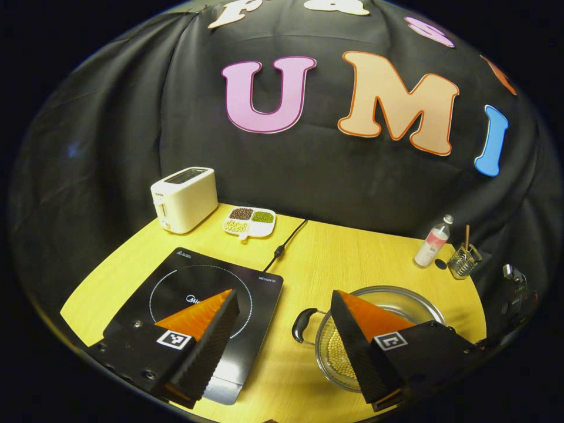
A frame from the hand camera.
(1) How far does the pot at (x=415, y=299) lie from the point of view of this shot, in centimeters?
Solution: 27.6 centimetres
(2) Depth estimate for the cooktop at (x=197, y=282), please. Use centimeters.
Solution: 30.8 centimetres
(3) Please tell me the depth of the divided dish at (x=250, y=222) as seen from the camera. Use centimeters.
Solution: 55.7 centimetres
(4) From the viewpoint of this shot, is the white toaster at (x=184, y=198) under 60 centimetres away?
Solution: Yes
